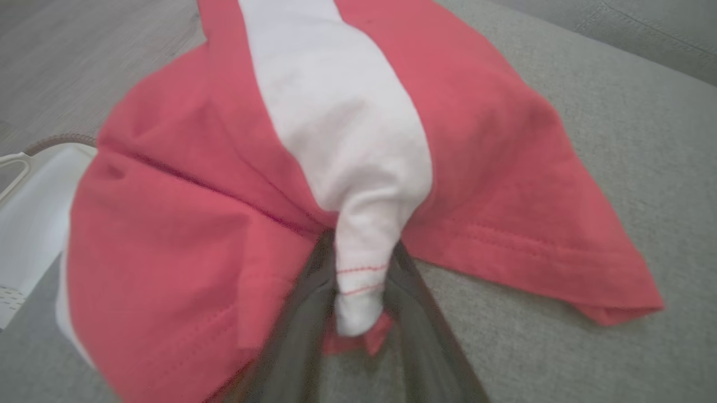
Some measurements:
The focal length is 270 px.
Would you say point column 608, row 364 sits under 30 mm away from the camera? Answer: nope
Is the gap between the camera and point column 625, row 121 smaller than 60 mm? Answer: nope
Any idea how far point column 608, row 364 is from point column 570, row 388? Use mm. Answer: around 17 mm
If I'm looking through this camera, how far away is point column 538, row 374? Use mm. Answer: around 84 mm
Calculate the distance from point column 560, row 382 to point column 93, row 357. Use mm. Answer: around 144 mm
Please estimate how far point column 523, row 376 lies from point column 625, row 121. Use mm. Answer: around 142 mm
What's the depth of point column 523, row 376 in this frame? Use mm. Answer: around 84 mm
